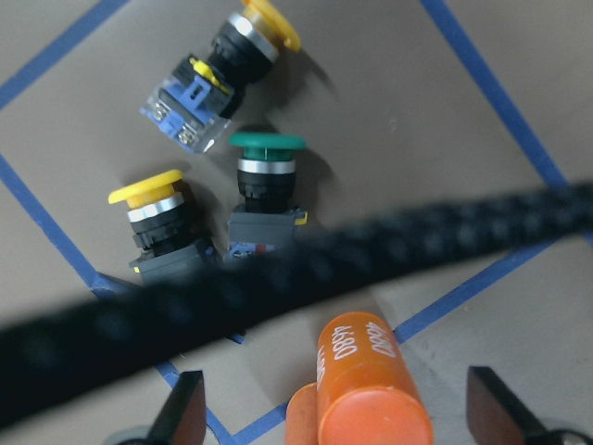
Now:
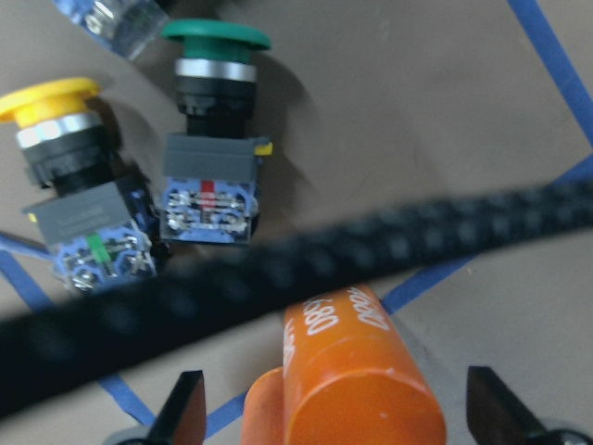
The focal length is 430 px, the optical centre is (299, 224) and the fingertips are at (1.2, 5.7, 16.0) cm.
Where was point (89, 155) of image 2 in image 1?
[177, 226]
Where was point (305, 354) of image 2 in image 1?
[332, 374]
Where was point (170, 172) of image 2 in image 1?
[234, 239]
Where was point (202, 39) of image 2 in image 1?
[257, 148]
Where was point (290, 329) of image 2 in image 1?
[322, 354]
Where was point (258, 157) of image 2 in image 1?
[297, 226]
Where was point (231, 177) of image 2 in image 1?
[277, 242]
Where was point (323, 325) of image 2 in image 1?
[346, 353]
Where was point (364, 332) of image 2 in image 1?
[376, 358]
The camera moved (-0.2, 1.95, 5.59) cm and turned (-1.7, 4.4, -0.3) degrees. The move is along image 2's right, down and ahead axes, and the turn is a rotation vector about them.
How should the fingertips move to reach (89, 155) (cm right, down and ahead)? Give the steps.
In image 1: (177, 226)
Lens distortion: small
With the camera's turn undone = (177, 226) rotated by (1.7, -4.4, 0.3) degrees = (140, 212)
Disparity in y = 212 − 155 = 57 px
Pixels from centre = 212 − 224 = -12 px
Depth = (focal length × move down − pixels from centre × move ahead) ÷ disparity = (430 × 1.95 − (-12) × 5.59) ÷ 57 = (838.5 − (-67.08)) ÷ 57 = 905.58 ÷ 57 = 15.9 cm
Right of the camera = (x − centre x) × depth ÷ focal length = (89 − 299) × 15.9 ÷ 430 = -7.8 cm
Down from the camera = (y − centre y) × depth ÷ focal length = (155 − 224) × 15.9 ÷ 430 = -2.6 cm
Offset = (right, down, depth) − fingertips = (-7.8, -2.6, 15.9) − (1.2, 5.7, 16.0) = (-9.0, -8.3, -0.1) cm
Between the fingers? no
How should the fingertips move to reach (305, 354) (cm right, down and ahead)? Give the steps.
In image 1: (332, 374)
Lens distortion: small
With the camera's turn undone = (332, 374) rotated by (1.7, -4.4, 0.3) degrees = (298, 360)
Disparity in x = 298 − 305 = -7 px, too small to triangulate
Depth by eye ≈ 14.0 cm
Right of the camera = (x − centre x) × depth ÷ focal length = (305 − 299) × 14.0 ÷ 430 = 0.2 cm
Down from the camera = (y − centre y) × depth ÷ focal length = (354 − 224) × 14.0 ÷ 430 = 4.2 cm
Offset = (right, down, depth) − fingertips = (0.2, 4.2, 14.0) − (1.2, 5.7, 16.0) = (-1.0, -1.5, -2.0) cm
Between the fingers? maybe
